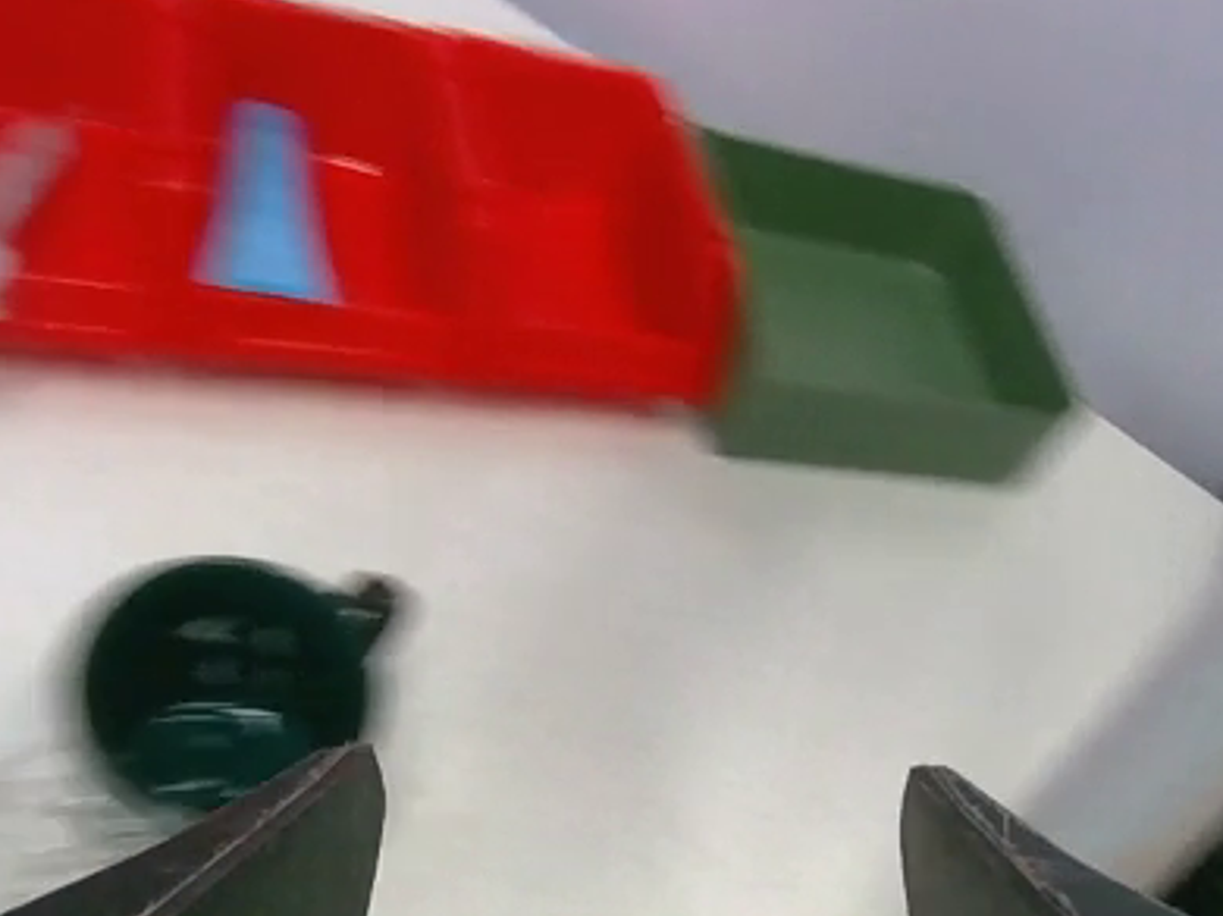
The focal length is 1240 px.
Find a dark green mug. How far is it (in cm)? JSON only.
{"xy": [227, 663], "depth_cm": 40.8}
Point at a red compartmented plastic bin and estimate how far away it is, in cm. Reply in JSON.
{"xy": [528, 239], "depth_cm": 64.2}
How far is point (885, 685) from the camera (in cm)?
57.2
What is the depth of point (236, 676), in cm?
41.4
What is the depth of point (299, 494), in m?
0.51
